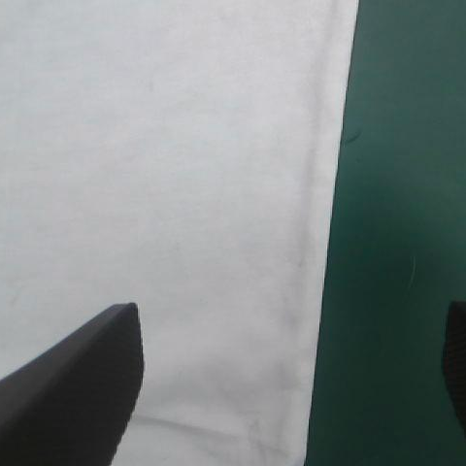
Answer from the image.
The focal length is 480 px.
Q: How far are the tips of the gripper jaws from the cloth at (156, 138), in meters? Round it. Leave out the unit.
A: 0.14
